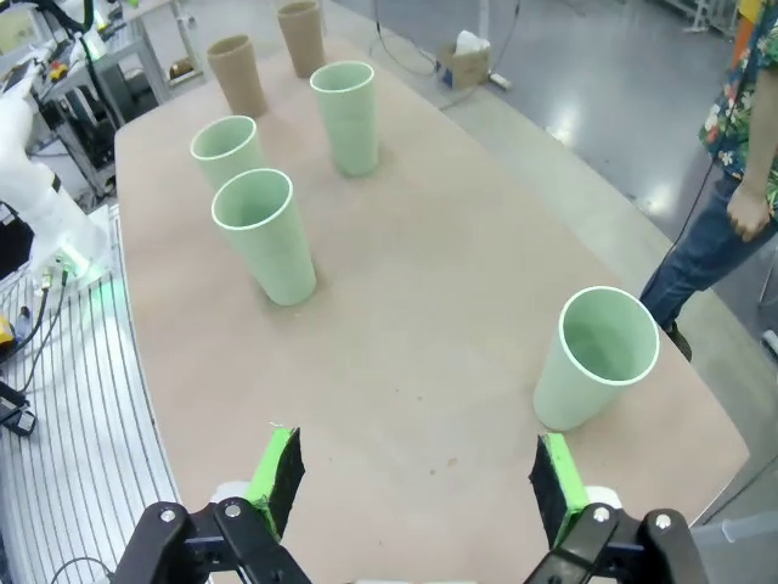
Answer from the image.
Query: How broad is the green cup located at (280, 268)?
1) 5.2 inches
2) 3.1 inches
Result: 2
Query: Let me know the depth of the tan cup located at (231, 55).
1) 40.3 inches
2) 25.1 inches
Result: 2
